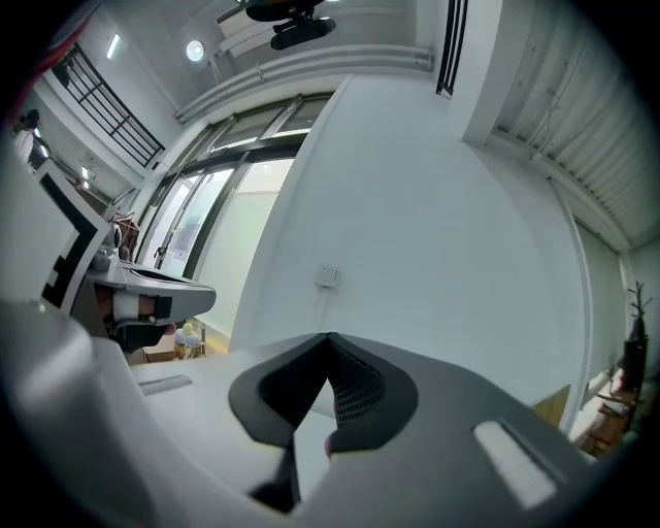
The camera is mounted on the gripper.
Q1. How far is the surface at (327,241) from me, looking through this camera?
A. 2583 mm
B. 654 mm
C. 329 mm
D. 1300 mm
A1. B.

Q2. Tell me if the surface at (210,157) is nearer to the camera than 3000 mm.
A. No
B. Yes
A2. B.

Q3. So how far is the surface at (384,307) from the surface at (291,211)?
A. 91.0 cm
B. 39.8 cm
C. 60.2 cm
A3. C.

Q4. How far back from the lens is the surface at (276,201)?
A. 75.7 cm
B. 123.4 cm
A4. A.

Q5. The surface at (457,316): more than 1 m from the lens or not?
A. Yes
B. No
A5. B.

